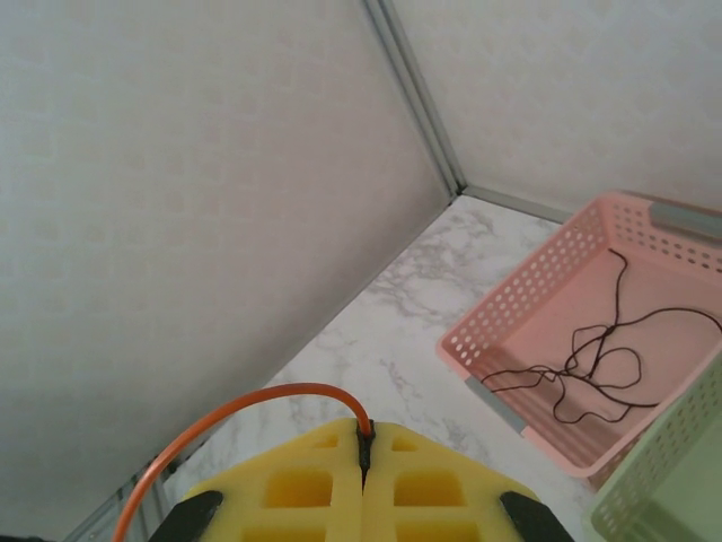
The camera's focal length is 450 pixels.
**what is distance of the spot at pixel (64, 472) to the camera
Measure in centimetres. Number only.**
66.8

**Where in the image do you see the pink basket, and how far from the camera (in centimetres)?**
(587, 339), 51.5 cm

